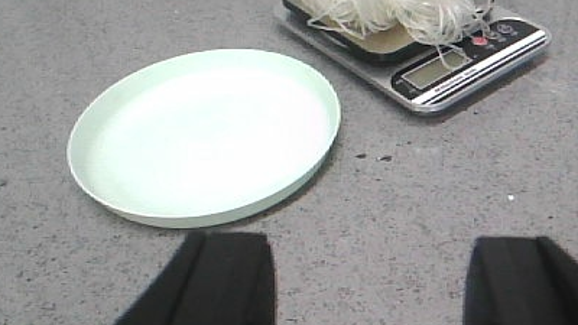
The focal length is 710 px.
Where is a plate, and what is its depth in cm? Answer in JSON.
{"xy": [210, 135], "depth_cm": 50.2}
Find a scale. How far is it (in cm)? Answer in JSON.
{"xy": [428, 83], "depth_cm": 51.3}
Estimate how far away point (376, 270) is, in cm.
40.5
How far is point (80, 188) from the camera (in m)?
0.471
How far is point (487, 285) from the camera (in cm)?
10.1
